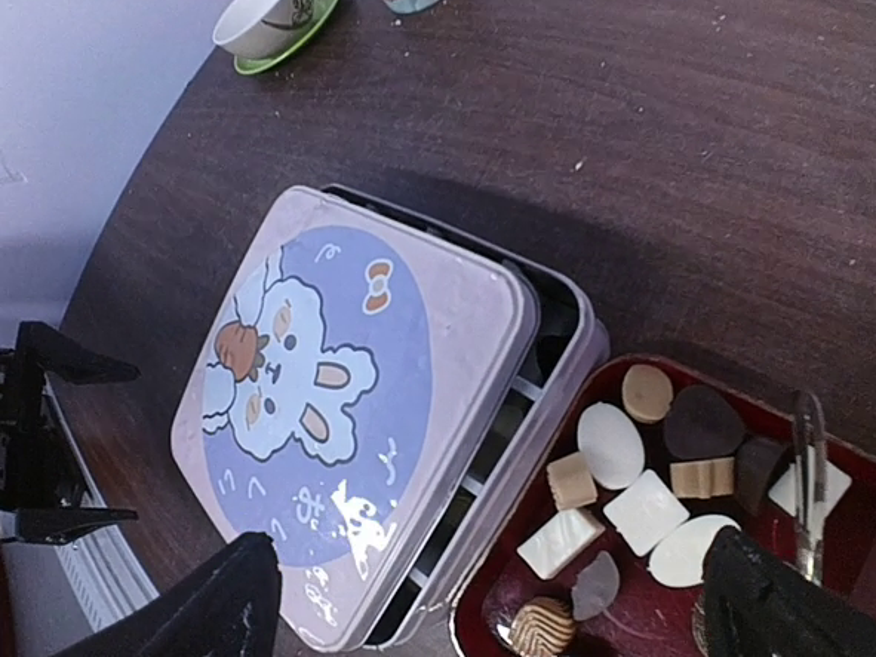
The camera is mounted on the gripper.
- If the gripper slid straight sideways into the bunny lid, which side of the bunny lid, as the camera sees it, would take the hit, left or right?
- right
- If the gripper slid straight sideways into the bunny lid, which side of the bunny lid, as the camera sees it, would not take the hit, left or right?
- left
